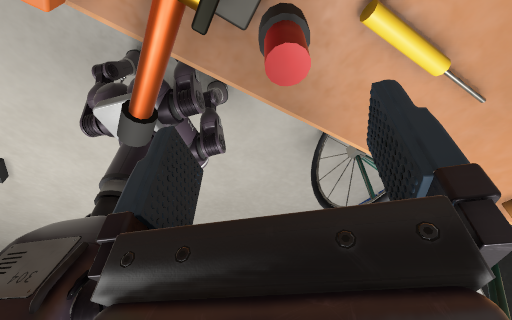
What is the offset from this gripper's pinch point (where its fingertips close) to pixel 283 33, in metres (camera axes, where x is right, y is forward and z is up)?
(0.015, 0.082, 0.095)

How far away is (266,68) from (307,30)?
0.065 meters

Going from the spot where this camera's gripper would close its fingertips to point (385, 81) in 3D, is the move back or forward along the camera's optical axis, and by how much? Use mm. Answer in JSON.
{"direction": "back", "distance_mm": 27}

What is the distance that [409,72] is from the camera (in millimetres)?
438

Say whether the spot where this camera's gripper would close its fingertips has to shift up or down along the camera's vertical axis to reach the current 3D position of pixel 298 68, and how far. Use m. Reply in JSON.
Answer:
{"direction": "up", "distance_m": 0.066}

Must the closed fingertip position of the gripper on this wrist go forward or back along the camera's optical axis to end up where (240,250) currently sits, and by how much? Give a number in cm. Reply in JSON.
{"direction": "back", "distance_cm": 6.6}

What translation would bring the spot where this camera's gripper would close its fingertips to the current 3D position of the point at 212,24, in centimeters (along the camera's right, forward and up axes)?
(-7.7, 25.5, 19.8)

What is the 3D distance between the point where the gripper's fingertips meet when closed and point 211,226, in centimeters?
7.1

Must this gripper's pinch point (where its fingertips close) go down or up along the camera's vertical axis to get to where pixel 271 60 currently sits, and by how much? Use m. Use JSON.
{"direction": "up", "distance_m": 0.071}

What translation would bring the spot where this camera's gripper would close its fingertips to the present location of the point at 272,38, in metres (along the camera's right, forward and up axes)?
(0.006, 0.086, 0.093)

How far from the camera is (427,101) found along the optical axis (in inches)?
18.96

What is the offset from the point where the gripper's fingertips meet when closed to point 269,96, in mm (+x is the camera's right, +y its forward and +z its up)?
(17, 350, 110)

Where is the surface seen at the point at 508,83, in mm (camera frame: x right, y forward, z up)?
(459, 450, 139)

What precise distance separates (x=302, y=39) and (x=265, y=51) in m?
0.033

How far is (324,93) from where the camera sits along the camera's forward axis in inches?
18.62

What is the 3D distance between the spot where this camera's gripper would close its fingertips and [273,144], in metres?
1.653

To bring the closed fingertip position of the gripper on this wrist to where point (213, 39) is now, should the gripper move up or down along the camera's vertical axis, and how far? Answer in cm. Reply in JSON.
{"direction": "up", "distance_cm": 18.3}

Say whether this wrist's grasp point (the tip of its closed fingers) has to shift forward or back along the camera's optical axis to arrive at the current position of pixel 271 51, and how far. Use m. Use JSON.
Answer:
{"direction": "forward", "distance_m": 0.074}

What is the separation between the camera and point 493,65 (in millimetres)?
425

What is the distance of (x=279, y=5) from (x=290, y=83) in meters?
0.085
